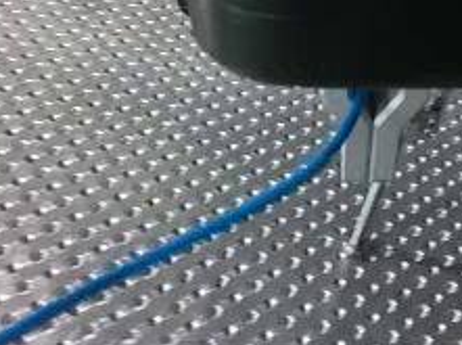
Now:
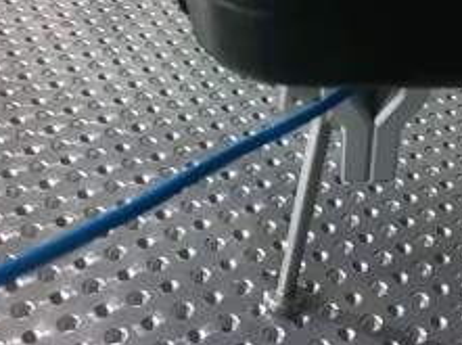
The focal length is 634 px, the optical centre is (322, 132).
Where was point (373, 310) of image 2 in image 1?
[418, 264]
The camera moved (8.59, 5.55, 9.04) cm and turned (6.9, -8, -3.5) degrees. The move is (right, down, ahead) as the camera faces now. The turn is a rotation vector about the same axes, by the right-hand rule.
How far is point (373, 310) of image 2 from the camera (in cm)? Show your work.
Match in image 1: (418, 264)
Lens distortion: small
Corrected for the turn = (418, 264) rotated by (-6.9, 8, 3.5) degrees = (505, 361)
Parallax in x = 505 - 373 = 132 px
Pixels from centre = 505 - 322 = 183 px
Depth = (focal length * move right - pixels from centre * move ahead) / parallax = (634 * 8.59 - 183 * 9.04) / 132 = (5446.06 - 1654.32) / 132 = 3791.74 / 132 = 28.7 cm
